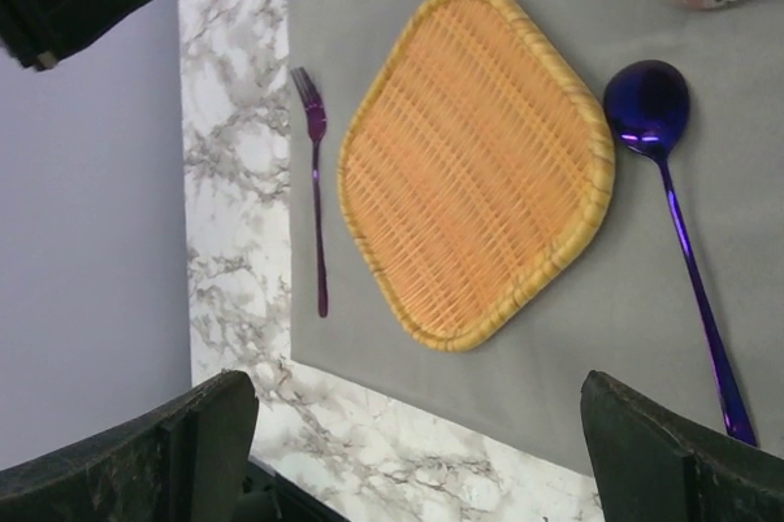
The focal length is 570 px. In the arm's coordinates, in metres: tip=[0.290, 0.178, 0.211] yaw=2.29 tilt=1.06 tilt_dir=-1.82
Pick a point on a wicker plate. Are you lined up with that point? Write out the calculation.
Wicker plate: at (476, 161)
Spot straight below the gripper: (699, 327)
Error right in the image ≈ -0.141 m
Error up in the image ≈ 0.101 m
Image right, in the arm's axes = (cos(yaw), sin(yaw)) = (cos(2.29), sin(2.29)) = (-0.659, 0.752)
Image up, in the arm's axes = (-sin(yaw), cos(yaw)) = (-0.752, -0.659)
Move = error right × image right + error up × image up = -0.141 × (-0.659, 0.752) + 0.101 × (-0.752, -0.659) = (0.017, -0.173) m
Target = tip + move = (0.290, 0.178) + (0.017, -0.173) = (0.307, 0.005) m
Distance to move = √(0.017² + (-0.173)²) = 0.174 m
Lined up (within 0.02 m)? 0.174 ≥ 0.02, so no
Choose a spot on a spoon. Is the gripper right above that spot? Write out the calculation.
Spoon: at (645, 100)
Spot straight below the gripper: (699, 327)
Error right in the image ≈ -0.022 m
Error up in the image ≈ 0.112 m
Image right, in the arm's axes = (cos(yaw), sin(yaw)) = (cos(2.29), sin(2.29)) = (-0.659, 0.752)
Image up, in the arm's axes = (-sin(yaw), cos(yaw)) = (-0.752, -0.659)
Move = error right × image right + error up × image up = -0.022 × (-0.659, 0.752) + 0.112 × (-0.752, -0.659) = (-0.070, -0.090) m
Target = tip + move = (0.290, 0.178) + (-0.070, -0.090) = (0.220, 0.088) m
Distance to move = √((-0.070)² + (-0.090)²) = 0.114 m
Lined up (within 0.02 m)? 0.114 ≥ 0.02, so no
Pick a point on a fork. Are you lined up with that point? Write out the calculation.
Fork: at (308, 92)
Spot straight below the gripper: (699, 327)
Error right in the image ≈ -0.318 m
Error up in the image ≈ 0.184 m
Image right, in the arm's axes = (cos(yaw), sin(yaw)) = (cos(2.29), sin(2.29)) = (-0.659, 0.752)
Image up, in the arm's axes = (-sin(yaw), cos(yaw)) = (-0.752, -0.659)
Move = error right × image right + error up × image up = -0.318 × (-0.659, 0.752) + 0.184 × (-0.752, -0.659) = (0.071, -0.360) m
Target = tip + move = (0.290, 0.178) + (0.071, -0.360) = (0.361, -0.182) m
Distance to move = √(0.071² + (-0.360)²) = 0.367 m
Lined up (within 0.02 m)? 0.367 ≥ 0.02, so no
